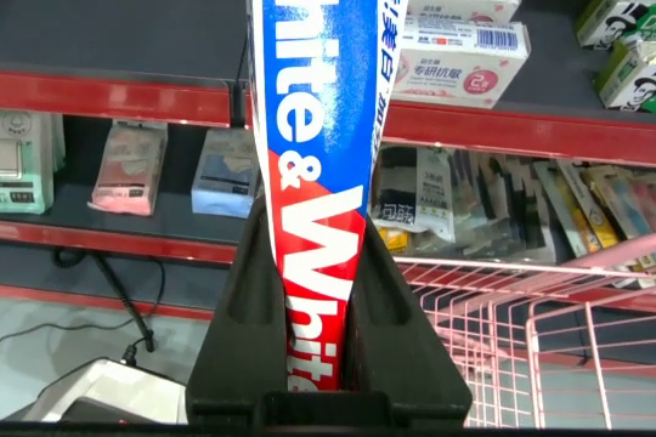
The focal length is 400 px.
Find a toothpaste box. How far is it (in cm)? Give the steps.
Location: (628, 84)
Edges: (628, 44), (628, 111)
Apparent size = 111 - 44 = 67 px
Real size: about 5.5 cm
Depth = focal length * real size / apparent size = 400 * 5.5 / 67 = 32.8 cm
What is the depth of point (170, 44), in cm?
38.4
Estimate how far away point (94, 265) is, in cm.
111.4
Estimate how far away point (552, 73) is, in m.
0.359
